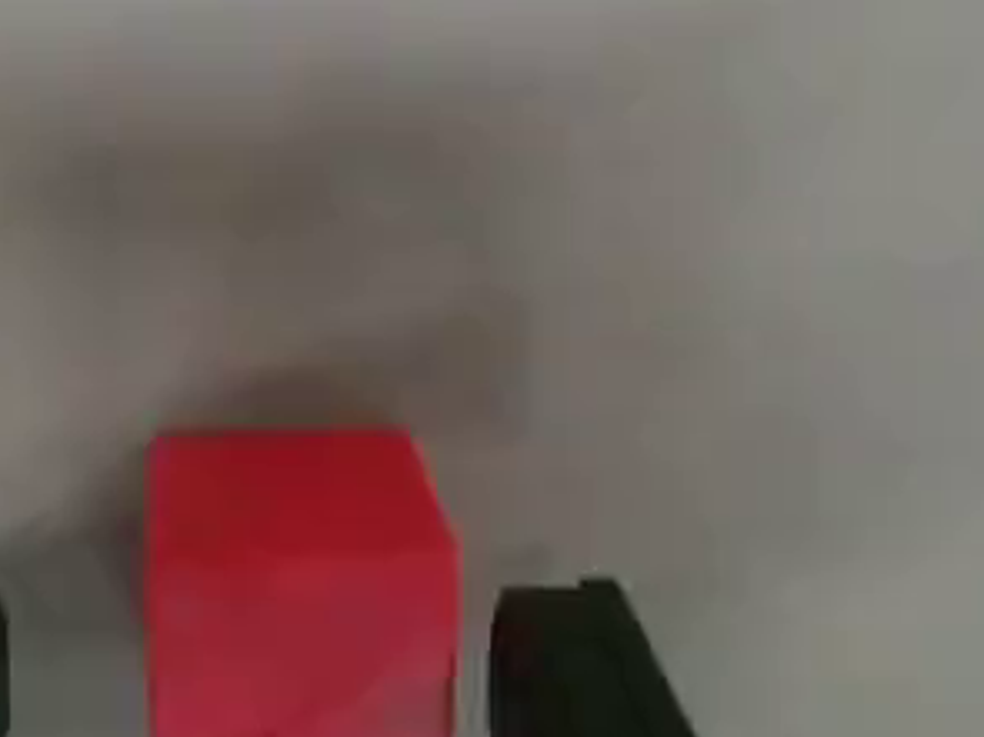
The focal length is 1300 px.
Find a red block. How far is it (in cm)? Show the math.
Position in the image: (298, 545)
Opposite edges: (151, 631), (455, 631)
Apparent size = 455 - 151 = 304 px
Real size: about 3.2 cm
Distance = focal length * real size / apparent size = 1300 * 3.2 / 304 = 13.7 cm
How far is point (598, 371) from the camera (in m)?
0.175
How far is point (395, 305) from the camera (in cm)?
16.9
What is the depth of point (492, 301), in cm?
17.0
